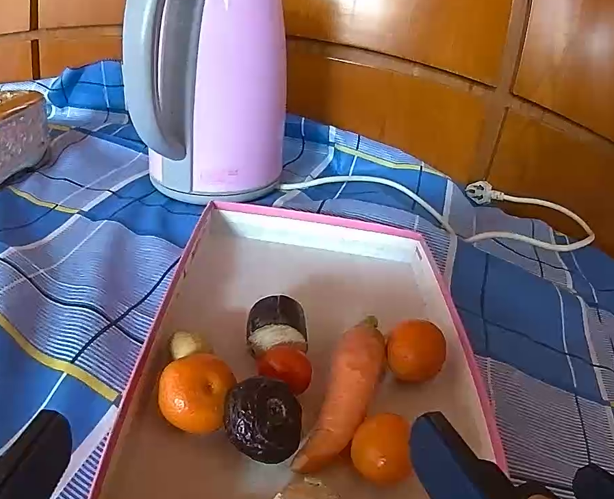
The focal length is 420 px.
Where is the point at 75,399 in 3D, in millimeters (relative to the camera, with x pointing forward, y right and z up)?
(188, -121, -79)

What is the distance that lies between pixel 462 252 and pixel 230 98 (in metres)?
0.26

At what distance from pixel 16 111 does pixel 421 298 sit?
46.2cm

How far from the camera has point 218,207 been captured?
0.35 meters

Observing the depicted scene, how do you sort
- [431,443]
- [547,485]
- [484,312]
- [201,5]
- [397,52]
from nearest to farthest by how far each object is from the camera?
[431,443]
[547,485]
[201,5]
[484,312]
[397,52]

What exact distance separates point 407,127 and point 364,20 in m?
0.15

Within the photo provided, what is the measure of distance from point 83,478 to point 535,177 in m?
0.60

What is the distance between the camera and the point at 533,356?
0.31 m

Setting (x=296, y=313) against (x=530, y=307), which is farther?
(x=530, y=307)

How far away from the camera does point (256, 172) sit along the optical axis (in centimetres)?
40.4

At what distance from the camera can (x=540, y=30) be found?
43.1 centimetres

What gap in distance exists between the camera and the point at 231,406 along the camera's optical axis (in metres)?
0.18

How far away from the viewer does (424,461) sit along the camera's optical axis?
96 mm

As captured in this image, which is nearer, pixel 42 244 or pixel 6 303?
pixel 6 303

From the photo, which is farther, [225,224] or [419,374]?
[225,224]

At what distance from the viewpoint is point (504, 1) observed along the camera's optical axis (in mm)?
429

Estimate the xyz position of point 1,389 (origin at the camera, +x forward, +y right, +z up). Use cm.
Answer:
(17.8, -16.7, -7.6)

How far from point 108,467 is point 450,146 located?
1.770ft

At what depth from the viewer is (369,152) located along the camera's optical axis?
551 millimetres

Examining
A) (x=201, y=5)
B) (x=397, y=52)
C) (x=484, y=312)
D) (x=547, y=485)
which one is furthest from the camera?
(x=397, y=52)

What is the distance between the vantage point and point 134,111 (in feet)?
0.99

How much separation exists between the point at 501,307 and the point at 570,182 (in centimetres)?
29.5

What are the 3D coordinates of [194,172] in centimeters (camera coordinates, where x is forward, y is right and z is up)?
(38.0, -10.4, 7.3)
